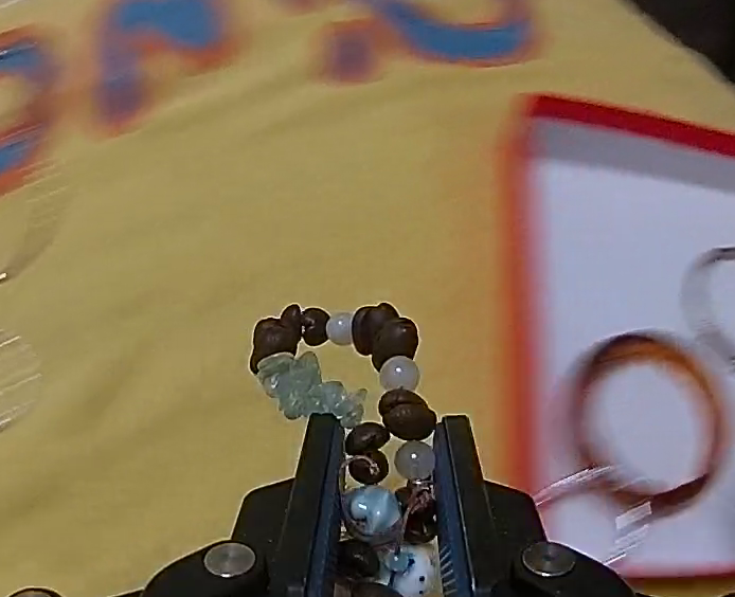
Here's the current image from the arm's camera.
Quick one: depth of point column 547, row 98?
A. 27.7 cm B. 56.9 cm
A

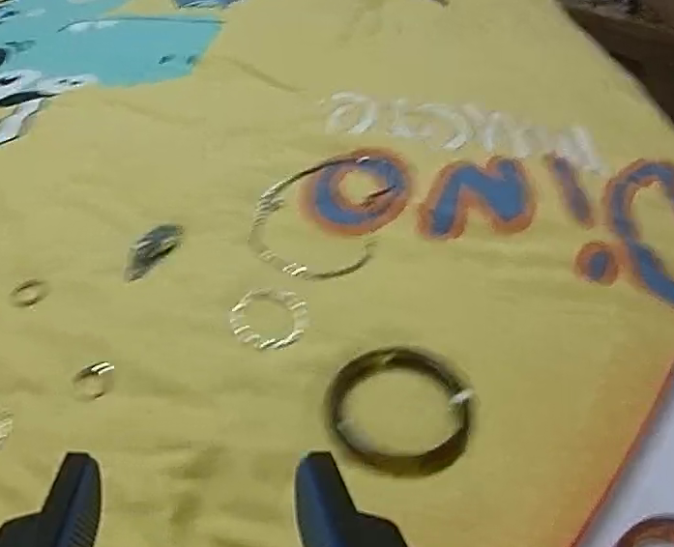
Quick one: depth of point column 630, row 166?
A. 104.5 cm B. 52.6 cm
B

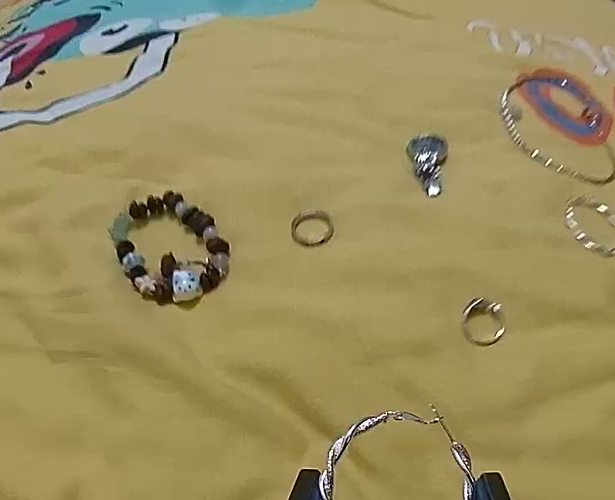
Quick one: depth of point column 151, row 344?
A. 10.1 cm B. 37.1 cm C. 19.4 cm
C

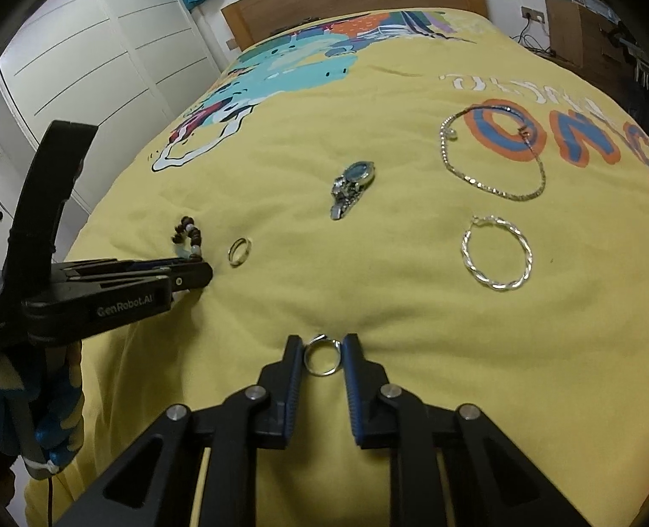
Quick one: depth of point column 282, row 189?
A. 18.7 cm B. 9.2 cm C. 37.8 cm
A

